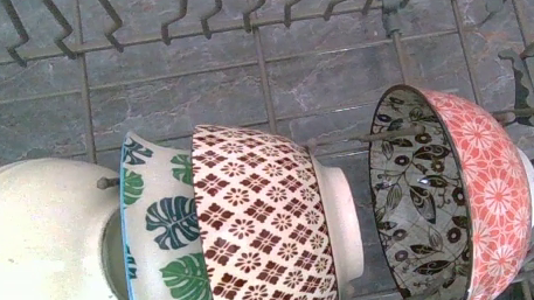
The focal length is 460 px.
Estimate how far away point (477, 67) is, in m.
0.338
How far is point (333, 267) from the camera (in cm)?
18.5
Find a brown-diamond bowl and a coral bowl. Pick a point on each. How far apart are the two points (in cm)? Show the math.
Brown-diamond bowl: at (267, 260), depth ≈ 16.6 cm
Coral bowl: at (483, 190), depth ≈ 17.2 cm
Gap across the image ≈ 8.4 cm
Depth gap = 17.2 − 16.6 = 0.6 cm
Total distance = √(gap across the image² + depth gap²) = √(8.4² + 0.6²) = 8.4 cm
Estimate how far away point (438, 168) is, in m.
0.269
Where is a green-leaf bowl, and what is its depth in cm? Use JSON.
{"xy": [161, 284], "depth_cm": 17.0}
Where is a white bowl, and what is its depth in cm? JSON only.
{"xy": [27, 249], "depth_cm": 17.2}
